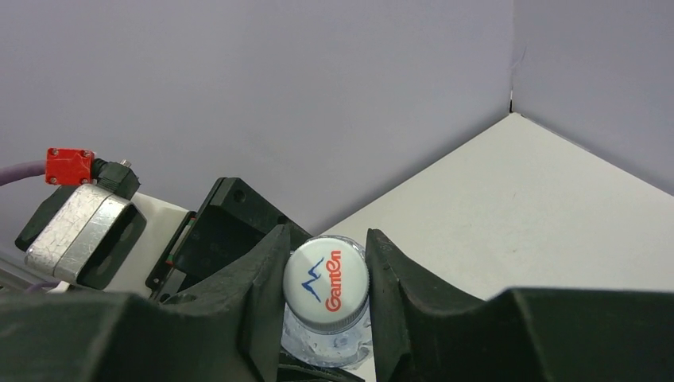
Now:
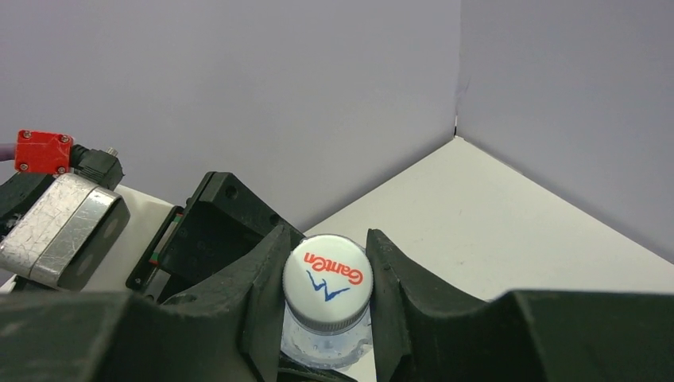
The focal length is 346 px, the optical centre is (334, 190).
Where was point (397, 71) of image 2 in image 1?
[439, 45]
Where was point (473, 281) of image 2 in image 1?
[526, 270]
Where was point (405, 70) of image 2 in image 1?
[449, 44]
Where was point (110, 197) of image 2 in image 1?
moved
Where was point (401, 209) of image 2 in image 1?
[448, 193]
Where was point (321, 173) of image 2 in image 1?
[361, 158]
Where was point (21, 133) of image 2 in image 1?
moved
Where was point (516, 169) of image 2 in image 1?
[581, 147]
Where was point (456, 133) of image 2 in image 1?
[512, 108]
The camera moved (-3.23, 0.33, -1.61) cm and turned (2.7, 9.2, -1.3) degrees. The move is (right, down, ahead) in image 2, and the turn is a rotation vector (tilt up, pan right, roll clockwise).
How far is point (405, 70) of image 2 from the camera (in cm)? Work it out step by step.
In image 1: (449, 44)
Lens distortion: small
Without the rotation = (449, 44) rotated by (-2.7, -9.2, 1.3) degrees = (391, 70)
Parallax in x = 391 - 405 = -14 px
Pixels from centre = 391 - 334 = 57 px
Depth = (focal length * move right - pixels from centre * move ahead) / parallax = (346 * (-3.23) - 57 * (-1.61)) / (-14) = (-1117.58 - (-91.77)) / (-14) = -1025.81 / (-14) = 73.3 cm
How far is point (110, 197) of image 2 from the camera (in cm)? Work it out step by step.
In image 1: it moved, so can't triangulate
Depth ~ 14.5 cm
